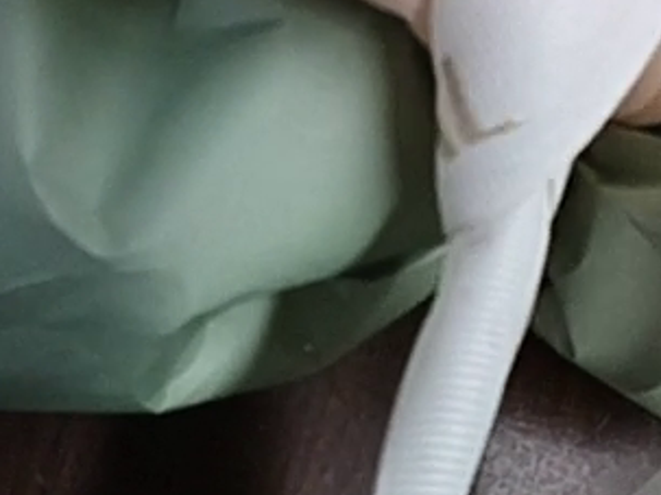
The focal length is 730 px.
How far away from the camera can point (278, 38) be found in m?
0.07

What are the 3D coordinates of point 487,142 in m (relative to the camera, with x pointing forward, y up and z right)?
(0.062, 0.009, 0.013)

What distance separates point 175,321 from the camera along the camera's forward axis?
76 mm

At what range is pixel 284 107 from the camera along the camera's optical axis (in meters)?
0.07

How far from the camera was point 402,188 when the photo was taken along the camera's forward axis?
79 mm

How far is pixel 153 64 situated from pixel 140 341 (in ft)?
0.10

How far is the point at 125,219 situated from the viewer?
72 mm

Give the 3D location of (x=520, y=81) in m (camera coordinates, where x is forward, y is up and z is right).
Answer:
(0.060, 0.014, 0.016)

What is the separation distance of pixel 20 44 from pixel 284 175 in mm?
32

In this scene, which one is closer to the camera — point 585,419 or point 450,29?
point 450,29

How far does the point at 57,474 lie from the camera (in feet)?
0.40

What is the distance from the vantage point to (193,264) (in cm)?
7.4

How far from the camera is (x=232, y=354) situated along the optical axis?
0.09m

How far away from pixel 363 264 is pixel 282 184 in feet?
0.06

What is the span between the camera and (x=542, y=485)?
134mm

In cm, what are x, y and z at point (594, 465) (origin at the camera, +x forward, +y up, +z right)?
(13.6, -4.4, 5.3)

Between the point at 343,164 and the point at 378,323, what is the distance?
1.34 inches

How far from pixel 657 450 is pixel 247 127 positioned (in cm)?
11.4

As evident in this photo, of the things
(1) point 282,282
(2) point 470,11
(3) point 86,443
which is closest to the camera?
(2) point 470,11

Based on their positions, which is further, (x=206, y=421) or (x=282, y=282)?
(x=206, y=421)

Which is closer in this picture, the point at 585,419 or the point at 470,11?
the point at 470,11

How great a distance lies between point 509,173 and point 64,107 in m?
0.04

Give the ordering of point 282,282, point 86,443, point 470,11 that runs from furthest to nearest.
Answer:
point 86,443, point 282,282, point 470,11
